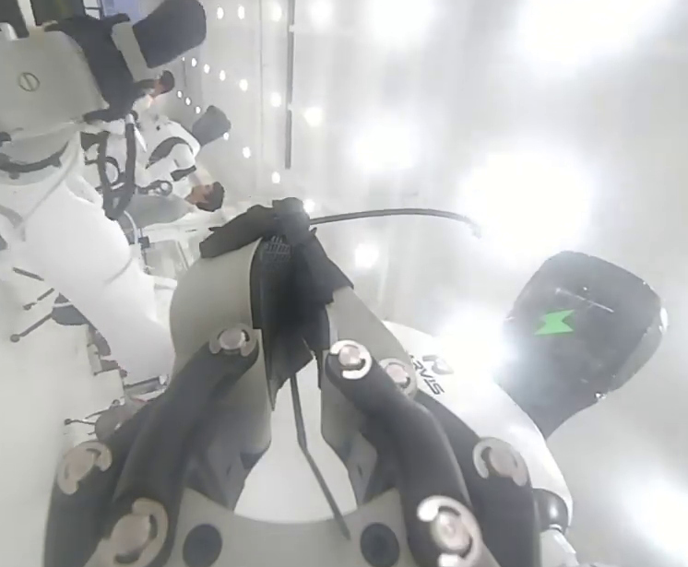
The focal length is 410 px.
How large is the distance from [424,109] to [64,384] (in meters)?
4.645

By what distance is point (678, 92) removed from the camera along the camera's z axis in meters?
3.204

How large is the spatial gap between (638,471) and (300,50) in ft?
20.261

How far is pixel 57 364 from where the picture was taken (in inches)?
137.95

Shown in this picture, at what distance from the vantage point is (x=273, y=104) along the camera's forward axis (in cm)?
632.3

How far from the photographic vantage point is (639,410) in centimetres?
380.7

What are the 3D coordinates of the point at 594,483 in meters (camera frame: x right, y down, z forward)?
(2.229, 1.790, 4.167)

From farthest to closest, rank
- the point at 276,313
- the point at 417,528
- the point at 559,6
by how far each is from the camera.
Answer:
the point at 559,6
the point at 276,313
the point at 417,528

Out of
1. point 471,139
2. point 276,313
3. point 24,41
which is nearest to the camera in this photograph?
point 276,313

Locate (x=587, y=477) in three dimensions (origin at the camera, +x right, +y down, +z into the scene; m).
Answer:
(2.190, 1.753, 4.208)

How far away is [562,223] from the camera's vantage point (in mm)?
3975

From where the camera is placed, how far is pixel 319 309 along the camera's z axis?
0.362 feet

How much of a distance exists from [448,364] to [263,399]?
42.0 cm

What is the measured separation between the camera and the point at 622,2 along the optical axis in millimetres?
3328

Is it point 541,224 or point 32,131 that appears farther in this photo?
point 541,224

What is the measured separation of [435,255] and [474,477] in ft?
16.516

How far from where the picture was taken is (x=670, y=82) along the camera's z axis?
10.590ft

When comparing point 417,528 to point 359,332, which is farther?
point 359,332

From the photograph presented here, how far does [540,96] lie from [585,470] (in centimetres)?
347.6

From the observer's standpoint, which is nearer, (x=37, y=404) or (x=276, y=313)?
(x=276, y=313)

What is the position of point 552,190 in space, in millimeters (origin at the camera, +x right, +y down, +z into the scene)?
(1888, -884, 3966)

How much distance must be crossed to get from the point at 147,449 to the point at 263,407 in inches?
1.22

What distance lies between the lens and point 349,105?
5407 mm
